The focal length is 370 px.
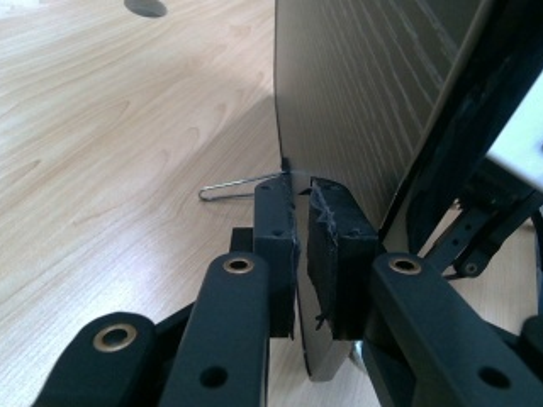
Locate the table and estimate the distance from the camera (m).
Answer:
[55,170], 0.264 m

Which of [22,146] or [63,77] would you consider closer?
[22,146]

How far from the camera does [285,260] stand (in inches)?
3.29

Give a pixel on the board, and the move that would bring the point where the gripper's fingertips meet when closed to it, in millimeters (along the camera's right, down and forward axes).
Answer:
(360, 94), offset (21, -36, 4)

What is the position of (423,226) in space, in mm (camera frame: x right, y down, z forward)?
(35, 5, 85)

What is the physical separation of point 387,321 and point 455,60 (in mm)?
47

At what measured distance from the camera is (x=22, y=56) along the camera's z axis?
0.321 meters

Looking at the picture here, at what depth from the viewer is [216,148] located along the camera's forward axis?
1.079ft

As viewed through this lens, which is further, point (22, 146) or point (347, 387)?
point (22, 146)

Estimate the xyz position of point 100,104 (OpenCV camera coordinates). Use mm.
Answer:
(-149, -87, 317)

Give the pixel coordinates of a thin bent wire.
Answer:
[236, 185]

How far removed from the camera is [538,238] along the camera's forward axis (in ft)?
1.463

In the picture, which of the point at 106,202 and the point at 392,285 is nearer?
the point at 392,285

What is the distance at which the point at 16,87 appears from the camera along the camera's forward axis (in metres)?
0.298

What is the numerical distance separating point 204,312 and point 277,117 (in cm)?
33.4

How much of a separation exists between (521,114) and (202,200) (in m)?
0.213

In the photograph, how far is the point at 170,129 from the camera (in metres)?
0.325

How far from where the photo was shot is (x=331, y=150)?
0.171 meters

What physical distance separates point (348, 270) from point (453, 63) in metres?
0.045

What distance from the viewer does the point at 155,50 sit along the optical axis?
387 mm
